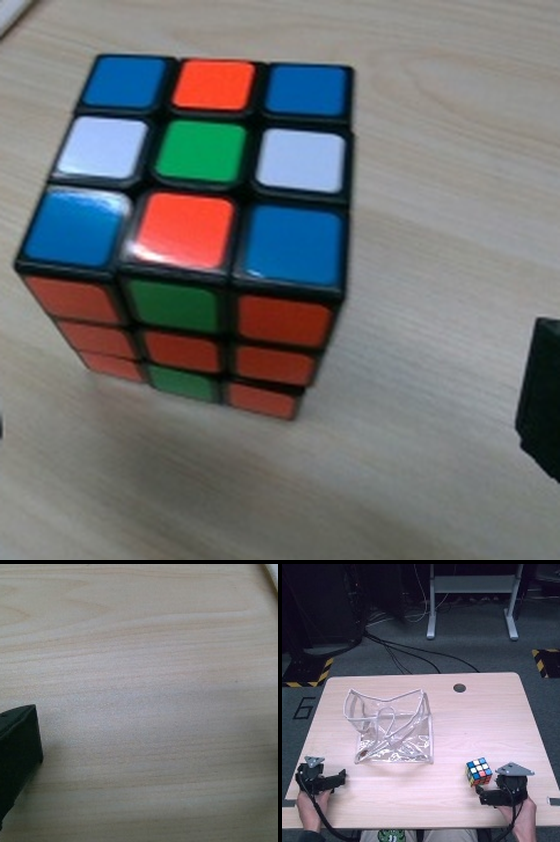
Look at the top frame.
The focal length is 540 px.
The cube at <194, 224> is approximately 5.5 cm in width.
